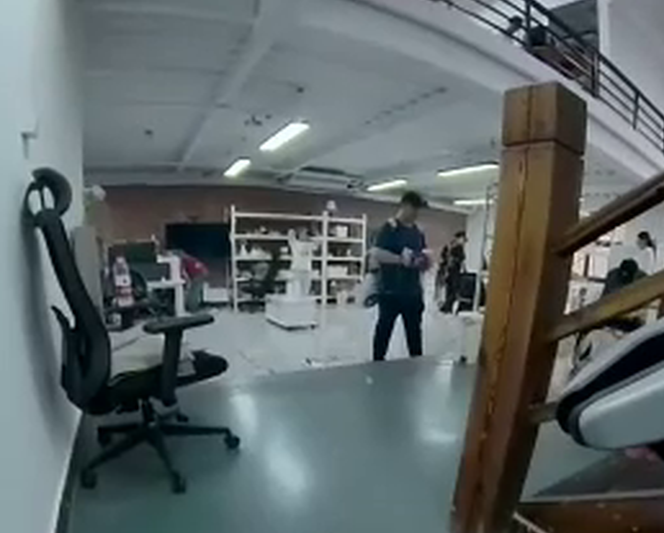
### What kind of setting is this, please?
An indoor workshop or office space

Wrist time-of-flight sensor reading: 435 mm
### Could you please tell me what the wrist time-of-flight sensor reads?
The wrist time-of-flight sensor reads 435 mm.

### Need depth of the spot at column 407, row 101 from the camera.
4.57 meters

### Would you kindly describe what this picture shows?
A person in dark clothes stands in a large indoor workspace with white shelves behind them, a black office chair on the left and a wooden railing post on the right.

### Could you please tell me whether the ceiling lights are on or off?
The ceiling lights are on.

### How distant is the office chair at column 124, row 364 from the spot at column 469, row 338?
2.85 meters

